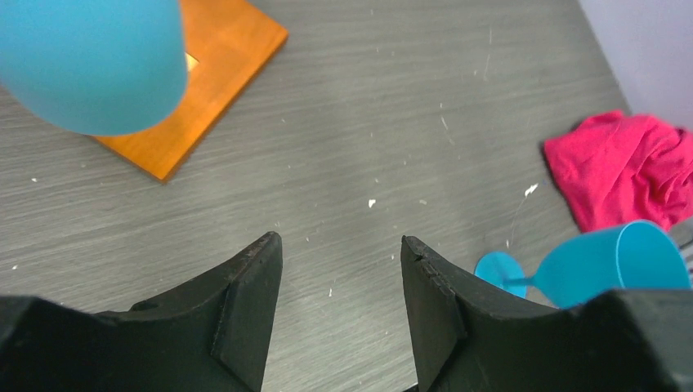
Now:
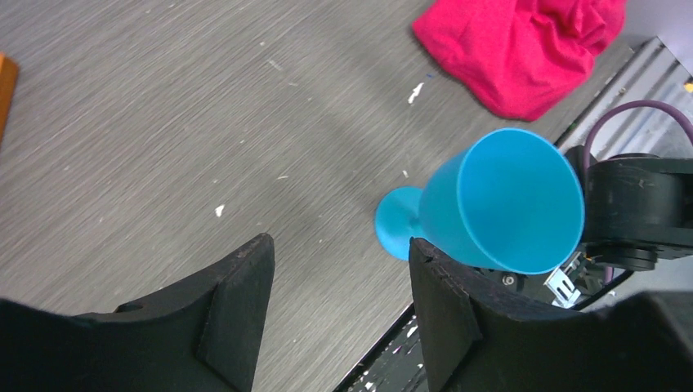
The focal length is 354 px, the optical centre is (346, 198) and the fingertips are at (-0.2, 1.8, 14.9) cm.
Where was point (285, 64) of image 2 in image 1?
[451, 126]
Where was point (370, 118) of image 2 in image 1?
[495, 191]
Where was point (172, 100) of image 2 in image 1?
[370, 112]
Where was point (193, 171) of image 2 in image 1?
[365, 165]
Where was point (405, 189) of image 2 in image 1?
[505, 256]
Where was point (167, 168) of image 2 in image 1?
[349, 155]
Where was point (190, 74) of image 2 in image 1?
[388, 101]
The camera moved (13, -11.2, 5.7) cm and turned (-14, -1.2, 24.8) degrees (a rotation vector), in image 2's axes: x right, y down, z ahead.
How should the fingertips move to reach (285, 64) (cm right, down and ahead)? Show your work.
Same point in image 1: (451, 126)
Lens distortion: small
Corrected for the turn = (451, 126) rotated by (14, 1.2, -24.8) degrees = (406, -14)
Parallax in x = 406 - 285 = 121 px
Pixels from centre = 406 - 346 = 60 px
Depth = (focal length * move right - pixels from centre * move ahead) / parallax = (354 * 13 - 60 * 5.7) / 121 = (4602 - 342) / 121 = 4260 / 121 = 35.2 cm
Right of the camera = (x - centre x) * depth / focal length = (285 - 346) * 35.2 / 354 = -6.1 cm
Down from the camera = (y - centre y) * depth / focal length = (64 - 198) * 35.2 / 354 = -13.3 cm
From the fingertips = (right, down, depth) - fingertips = (-6.1, -13.3, 35.2) - (-0.2, 1.8, 14.9) = (-5.9, -15.1, 20.3) cm
Would closing now pinch that exact spot? no
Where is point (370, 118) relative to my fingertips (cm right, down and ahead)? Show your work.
Same point in image 1: (495, 191)
Lens distortion: small
Corrected for the turn = (495, 191) rotated by (14, 1.2, -24.8) degrees = (475, 35)
Parallax in x = 475 - 370 = 105 px
Pixels from centre = 475 - 346 = 129 px
Depth = (focal length * move right - pixels from centre * move ahead) / parallax = (354 * 13 - 129 * 5.7) / 105 = (4602 - 735.3) / 105 = 3866.7 / 105 = 36.8 cm
Right of the camera = (x - centre x) * depth / focal length = (370 - 346) * 36.8 / 354 = 2.5 cm
Down from the camera = (y - centre y) * depth / focal length = (118 - 198) * 36.8 / 354 = -8.3 cm
From the fingertips = (right, down, depth) - fingertips = (2.5, -8.3, 36.8) - (-0.2, 1.8, 14.9) = (2.7, -10.1, 21.9) cm
Would closing now pinch that exact spot? no
